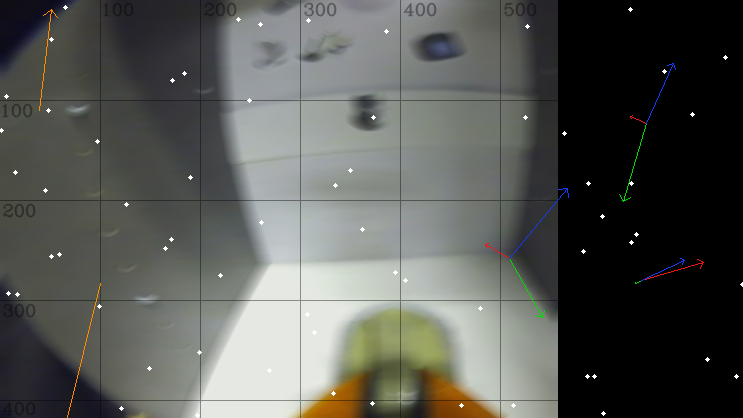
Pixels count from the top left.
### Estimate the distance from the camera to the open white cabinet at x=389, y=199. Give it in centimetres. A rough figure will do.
31

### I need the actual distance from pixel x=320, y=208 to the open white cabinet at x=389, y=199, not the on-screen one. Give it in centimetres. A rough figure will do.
8

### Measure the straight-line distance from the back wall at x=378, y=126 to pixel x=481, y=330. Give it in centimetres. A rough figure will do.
24

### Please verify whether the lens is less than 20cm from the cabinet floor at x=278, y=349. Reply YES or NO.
NO

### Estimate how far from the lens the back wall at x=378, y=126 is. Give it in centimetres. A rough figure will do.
28

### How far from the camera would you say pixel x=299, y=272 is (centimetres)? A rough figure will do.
35

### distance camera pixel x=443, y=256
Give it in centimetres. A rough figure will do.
31

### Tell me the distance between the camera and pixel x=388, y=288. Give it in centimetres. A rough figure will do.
28

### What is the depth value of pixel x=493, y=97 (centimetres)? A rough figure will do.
22

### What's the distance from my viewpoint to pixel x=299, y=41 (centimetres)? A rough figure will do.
28

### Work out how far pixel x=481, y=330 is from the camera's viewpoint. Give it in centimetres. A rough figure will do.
19

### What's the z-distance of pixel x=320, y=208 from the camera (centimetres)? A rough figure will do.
34

